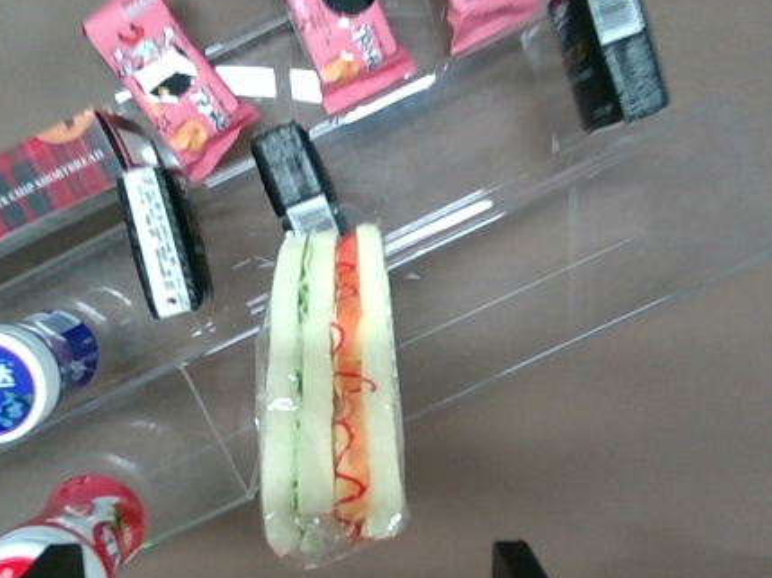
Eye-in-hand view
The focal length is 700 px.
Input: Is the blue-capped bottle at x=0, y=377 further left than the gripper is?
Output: Yes.
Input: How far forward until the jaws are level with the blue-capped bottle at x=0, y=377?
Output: 6.5 inches.
